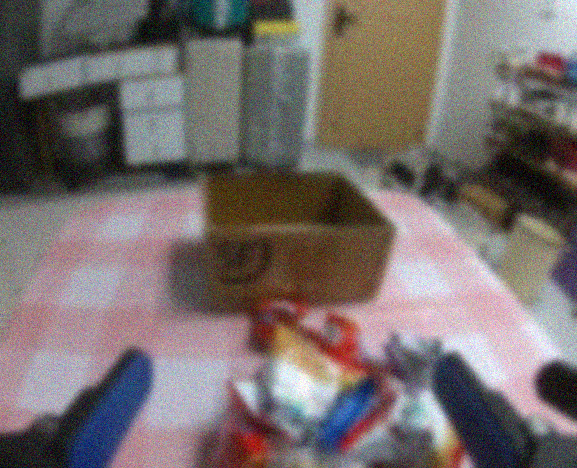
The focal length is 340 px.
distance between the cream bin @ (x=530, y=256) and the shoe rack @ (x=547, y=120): 1.02 m
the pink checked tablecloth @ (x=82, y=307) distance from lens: 0.44 m
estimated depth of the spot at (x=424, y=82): 3.04 m
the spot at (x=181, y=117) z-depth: 2.12 m
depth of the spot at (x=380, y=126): 3.24 m
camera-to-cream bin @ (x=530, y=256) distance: 1.39 m
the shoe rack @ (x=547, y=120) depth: 1.64 m
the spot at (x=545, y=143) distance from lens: 1.83 m
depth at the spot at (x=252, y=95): 2.15 m
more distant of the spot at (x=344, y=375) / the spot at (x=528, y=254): the spot at (x=528, y=254)
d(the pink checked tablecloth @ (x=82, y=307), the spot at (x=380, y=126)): 3.29 m
